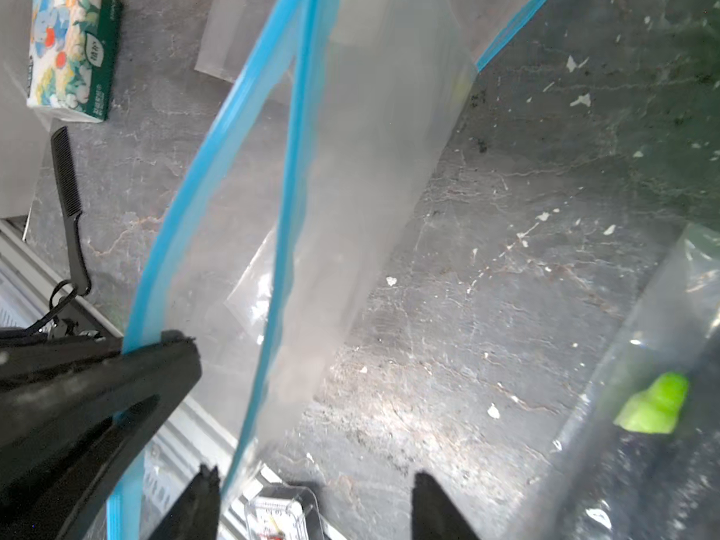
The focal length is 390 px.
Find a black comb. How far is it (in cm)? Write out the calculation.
Position in the image: (60, 143)
Endpoints: (59, 128), (83, 295)
Size in the image = sqrt((83 - 59)**2 + (295 - 128)**2) = 169 px
Real size ~ 21.6 cm
Distance from the camera = focal length * real size / size in the image = 390 * 21.6 / 169 = 49.8 cm
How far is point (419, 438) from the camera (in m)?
0.30
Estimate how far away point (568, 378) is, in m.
0.26
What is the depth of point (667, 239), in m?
0.23
